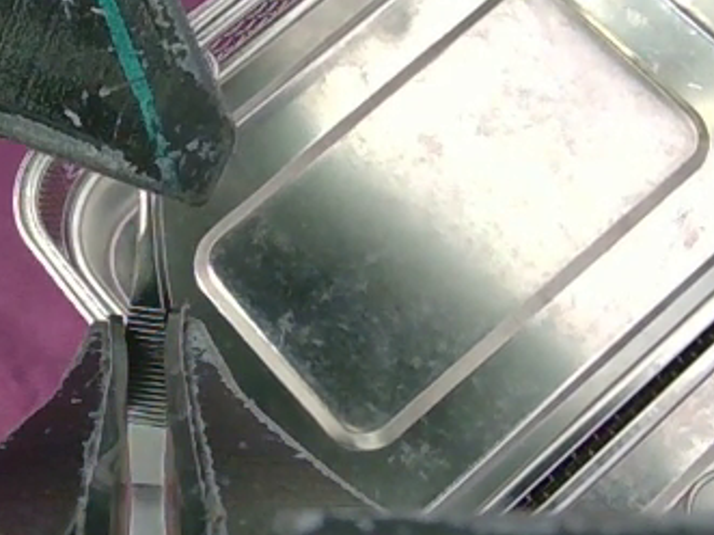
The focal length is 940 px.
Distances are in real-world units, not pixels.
dist the spot at <546, 337> to the spot at <682, 214>: 6.5 cm
farther from camera (the spot at <382, 177> vs the spot at <65, 20>): the spot at <382, 177>
camera range to the spot at <682, 214>: 35.0 cm
